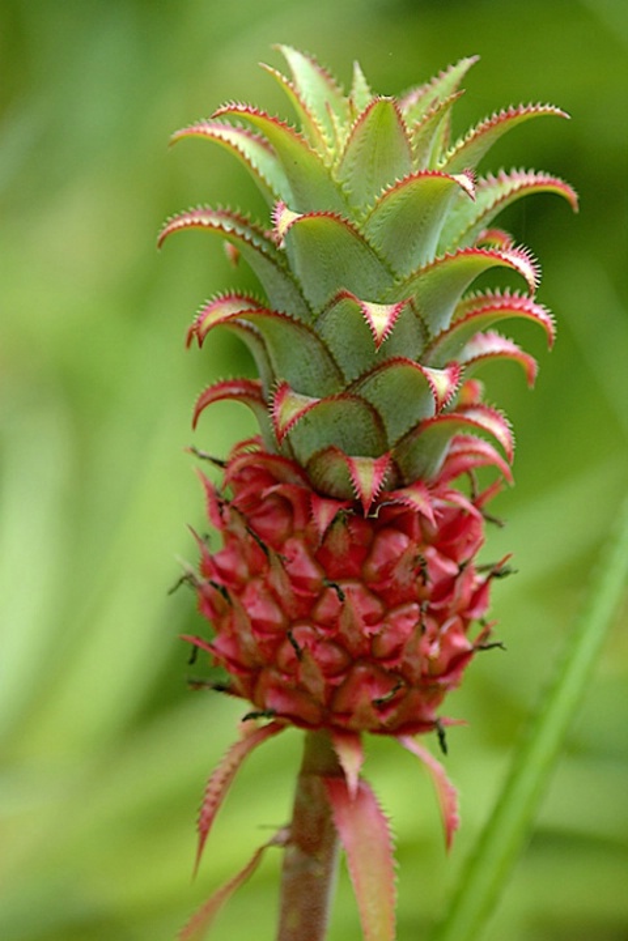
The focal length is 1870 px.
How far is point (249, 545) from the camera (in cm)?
35.6
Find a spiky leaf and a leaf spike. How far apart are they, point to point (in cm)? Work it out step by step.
Spiky leaf: at (374, 153), depth: about 34.2 cm
Leaf spike: at (492, 133), depth: about 34.4 cm
Gap in the image plane: about 2.2 cm
Depth gap = 34.4 - 34.2 = 0.2 cm
Straight-line distance = sqrt(gap in the image plane^2 + depth gap^2) = sqrt(2.2^2 + 0.2^2) = 2.2 cm
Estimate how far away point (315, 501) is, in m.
0.346
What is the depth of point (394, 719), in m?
0.354
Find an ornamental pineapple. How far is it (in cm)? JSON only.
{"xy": [363, 405], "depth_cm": 34.6}
